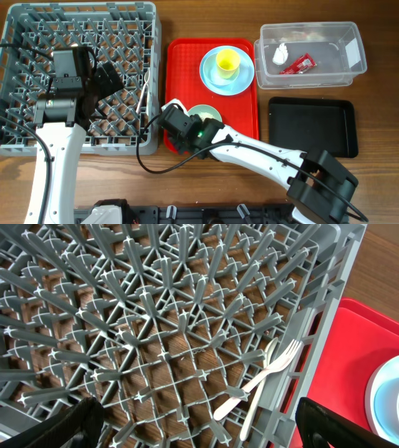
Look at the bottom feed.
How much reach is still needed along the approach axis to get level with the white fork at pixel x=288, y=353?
about 16.8 cm
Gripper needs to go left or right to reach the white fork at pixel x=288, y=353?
right
